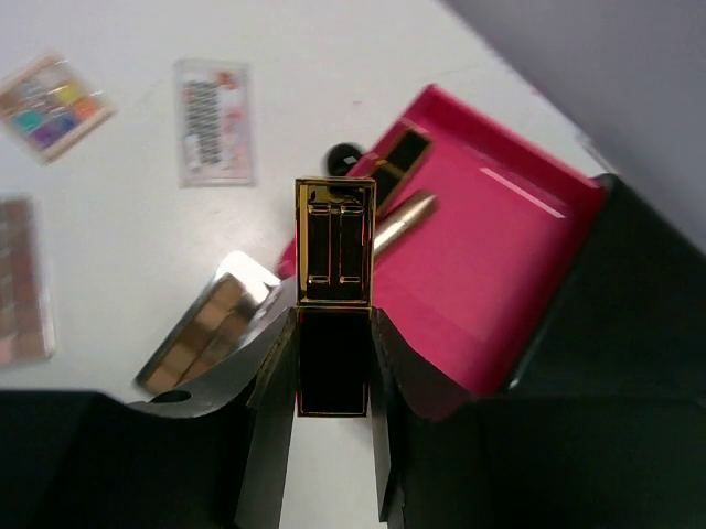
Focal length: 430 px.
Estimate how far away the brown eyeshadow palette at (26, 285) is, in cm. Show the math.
Real size ~ 12.7 cm
Endpoints: (26, 198), (26, 360)
Size in pixels = 360 - 198 = 162 px
Distance from the camera = focal length * real size / size in pixels = 430 * 12.7 / 162 = 33.7 cm
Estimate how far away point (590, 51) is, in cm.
44.3
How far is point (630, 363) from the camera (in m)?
0.235
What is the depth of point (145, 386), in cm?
33.3
